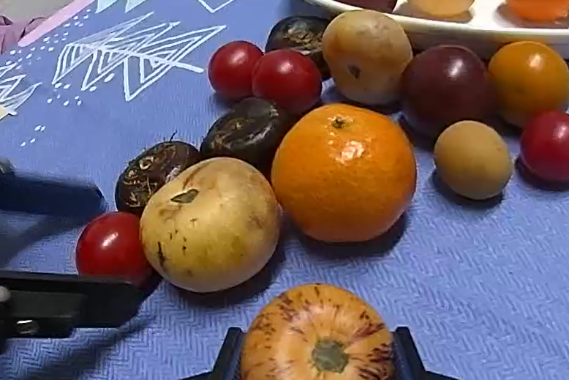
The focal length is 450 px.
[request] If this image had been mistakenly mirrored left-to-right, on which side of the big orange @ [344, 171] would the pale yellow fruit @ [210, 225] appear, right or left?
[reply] Right.
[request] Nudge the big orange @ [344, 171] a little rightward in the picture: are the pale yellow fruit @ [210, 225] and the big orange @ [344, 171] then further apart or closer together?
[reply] Further apart.
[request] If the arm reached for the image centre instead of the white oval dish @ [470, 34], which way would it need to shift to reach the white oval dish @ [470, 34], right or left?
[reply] Right.
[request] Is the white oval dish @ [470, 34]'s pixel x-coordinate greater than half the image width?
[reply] Yes.
